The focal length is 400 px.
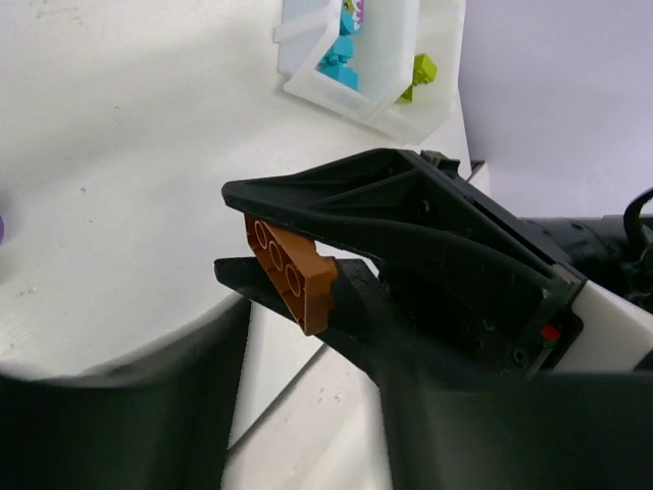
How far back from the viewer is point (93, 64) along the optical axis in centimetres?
27.2

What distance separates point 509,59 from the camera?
63.9 centimetres

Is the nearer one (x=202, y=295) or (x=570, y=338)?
(x=570, y=338)

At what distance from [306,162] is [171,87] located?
0.160 metres

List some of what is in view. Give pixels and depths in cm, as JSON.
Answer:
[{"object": "orange lego", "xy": [291, 276], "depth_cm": 15.3}]

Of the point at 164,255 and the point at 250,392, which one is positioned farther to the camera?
the point at 250,392

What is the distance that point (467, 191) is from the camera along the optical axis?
151 millimetres

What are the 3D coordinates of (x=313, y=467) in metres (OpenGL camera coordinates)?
(-0.014, -0.279, -0.504)

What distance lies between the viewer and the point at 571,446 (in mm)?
33

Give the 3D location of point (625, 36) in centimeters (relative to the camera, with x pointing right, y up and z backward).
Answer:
(41.1, 28.9, -54.0)

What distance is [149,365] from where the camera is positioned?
7.7 centimetres

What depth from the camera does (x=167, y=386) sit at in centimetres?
7.1

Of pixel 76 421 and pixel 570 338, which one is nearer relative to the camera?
pixel 76 421

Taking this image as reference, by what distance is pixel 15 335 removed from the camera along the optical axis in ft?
0.841

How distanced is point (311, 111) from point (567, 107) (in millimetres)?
458

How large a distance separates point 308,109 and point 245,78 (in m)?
0.084

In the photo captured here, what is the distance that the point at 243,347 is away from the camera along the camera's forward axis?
0.135 metres

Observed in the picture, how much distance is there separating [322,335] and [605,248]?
4.92 inches
